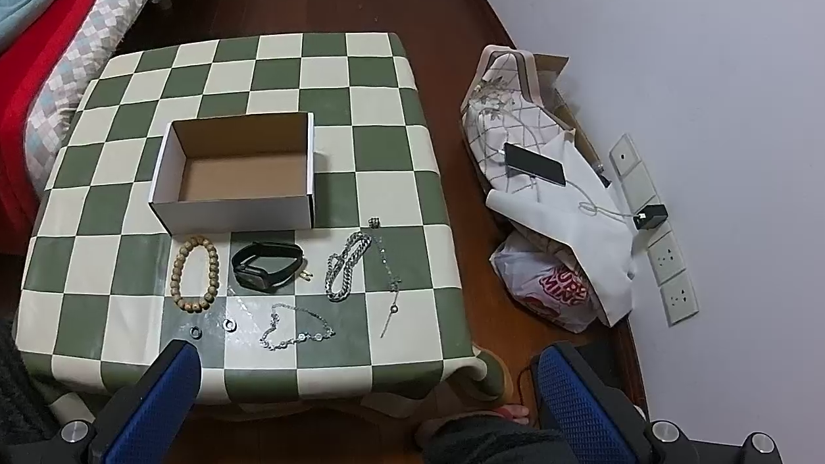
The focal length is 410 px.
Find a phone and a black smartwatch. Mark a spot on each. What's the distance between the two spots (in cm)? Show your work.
Phone: pixel (520, 159), depth ≈ 86.6 cm
Black smartwatch: pixel (249, 275), depth ≈ 41.8 cm
Difference across the image ≈ 51.2 cm
Depth difference = 86.6 − 41.8 = 44.8 cm
Straight-line distance = √(difference across the image² + depth difference²) = √(51.2² + 44.8²) = 68.0 cm
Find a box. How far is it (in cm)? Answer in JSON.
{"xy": [227, 174], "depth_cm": 50.0}
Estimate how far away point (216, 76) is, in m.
0.593
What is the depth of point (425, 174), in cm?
52.7
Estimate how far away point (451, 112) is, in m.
1.226
